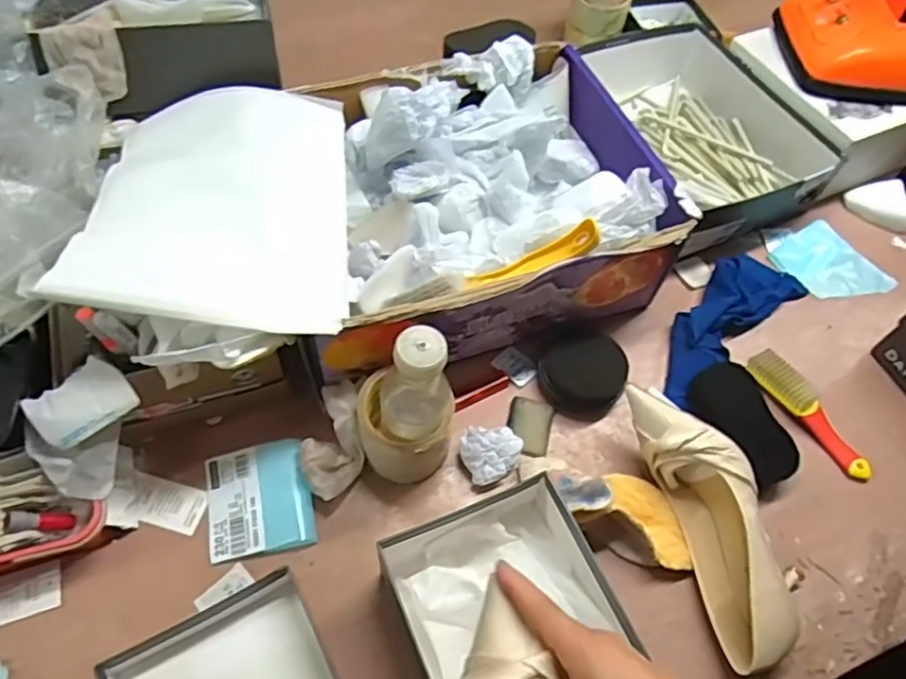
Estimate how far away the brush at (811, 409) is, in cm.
68.0
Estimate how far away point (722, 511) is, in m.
0.561
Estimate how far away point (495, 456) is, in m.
0.628
